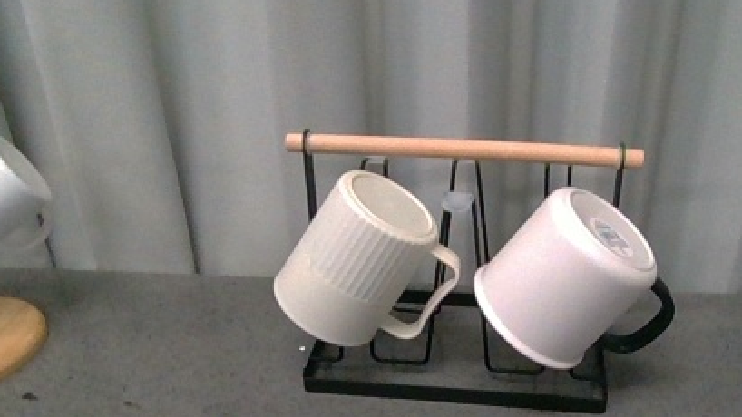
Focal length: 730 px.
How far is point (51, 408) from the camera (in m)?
0.527
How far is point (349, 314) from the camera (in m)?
0.479
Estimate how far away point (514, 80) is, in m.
0.629
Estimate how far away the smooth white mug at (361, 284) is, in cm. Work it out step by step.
Real size ~ 11.3 cm
Opposite edges: (325, 339), (418, 200)
Size in the image = sqrt((418 - 325)**2 + (339 - 200)**2) = 167 px
Distance from the camera = focal length * real size / size in the image = 730 * 11.3 / 167 = 49.4 cm
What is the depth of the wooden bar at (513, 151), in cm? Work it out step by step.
Real size ~ 24.8 cm
Opposite edges: (285, 141), (642, 158)
Size in the image = sqrt((642 - 285)**2 + (158 - 141)**2) = 357 px
Distance from the camera = focal length * real size / size in the image = 730 * 24.8 / 357 = 50.7 cm
